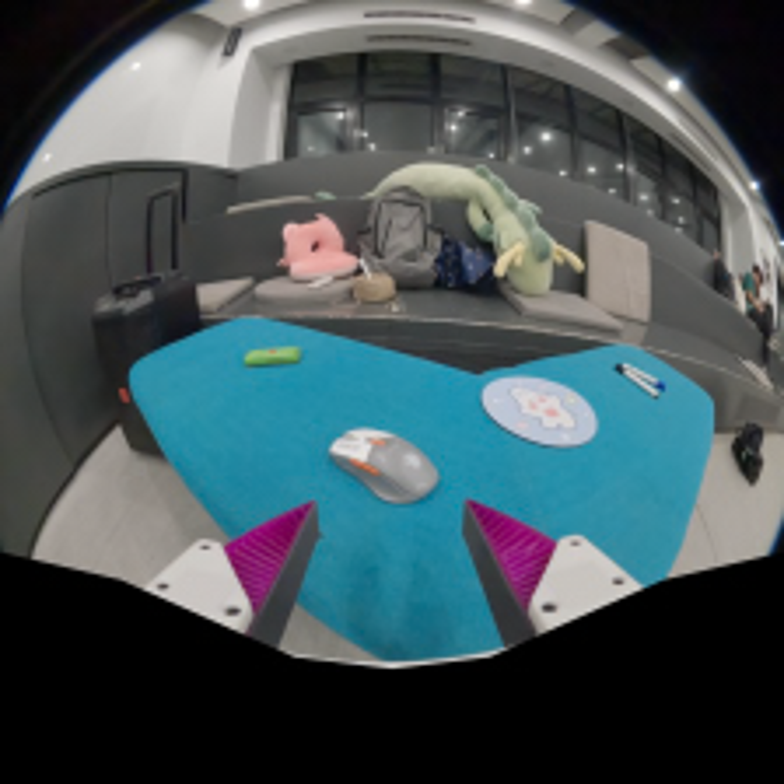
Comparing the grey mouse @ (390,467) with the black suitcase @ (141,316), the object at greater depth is the black suitcase.
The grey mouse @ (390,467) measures 0.06 metres across.
